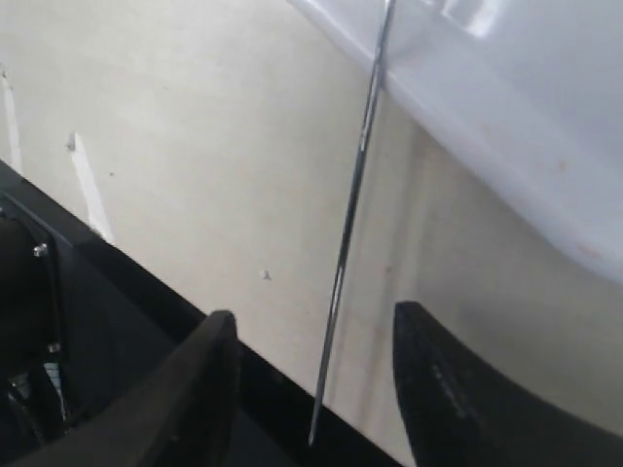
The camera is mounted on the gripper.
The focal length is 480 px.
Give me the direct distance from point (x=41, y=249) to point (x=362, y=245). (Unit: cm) 22.9 cm
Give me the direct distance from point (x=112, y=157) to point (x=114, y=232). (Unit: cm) 4.4 cm
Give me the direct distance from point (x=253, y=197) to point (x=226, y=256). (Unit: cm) 3.4 cm
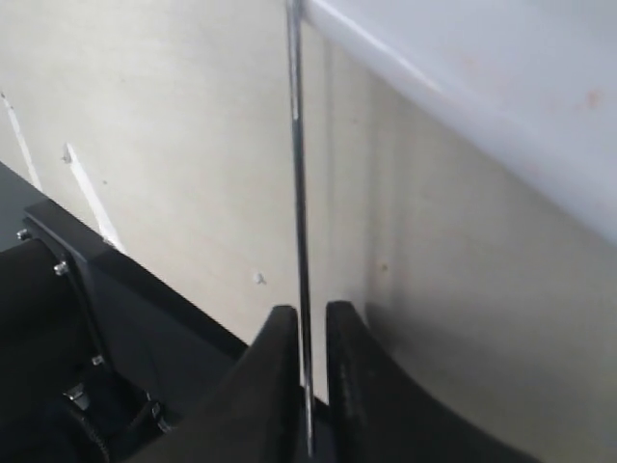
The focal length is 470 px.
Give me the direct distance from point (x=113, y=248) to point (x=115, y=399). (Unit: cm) 14.6 cm
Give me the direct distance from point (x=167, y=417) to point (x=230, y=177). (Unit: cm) 26.3 cm
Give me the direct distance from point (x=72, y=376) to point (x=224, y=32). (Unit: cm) 27.2 cm
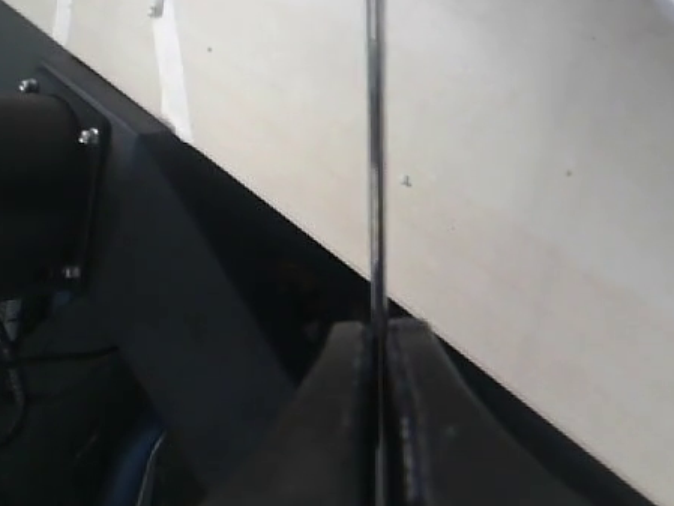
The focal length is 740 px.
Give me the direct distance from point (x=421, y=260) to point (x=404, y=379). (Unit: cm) 13.6 cm
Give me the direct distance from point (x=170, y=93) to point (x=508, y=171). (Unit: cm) 18.8 cm
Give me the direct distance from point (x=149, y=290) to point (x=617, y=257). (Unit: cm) 24.3 cm
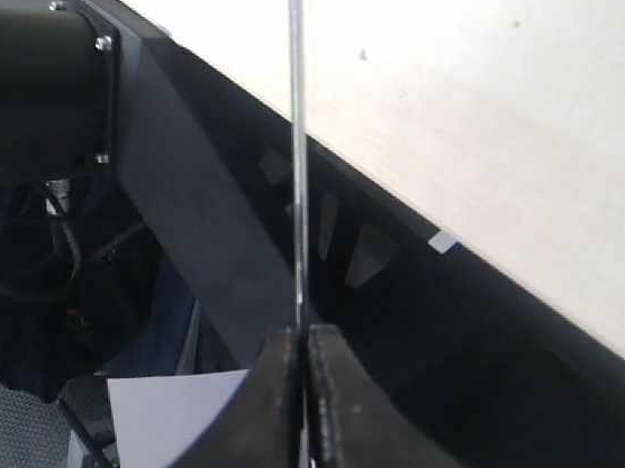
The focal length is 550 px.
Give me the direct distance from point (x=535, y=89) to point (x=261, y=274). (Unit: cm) 23.2 cm
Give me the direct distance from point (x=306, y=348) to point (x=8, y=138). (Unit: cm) 26.8 cm
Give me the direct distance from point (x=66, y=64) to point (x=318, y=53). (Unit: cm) 17.2 cm
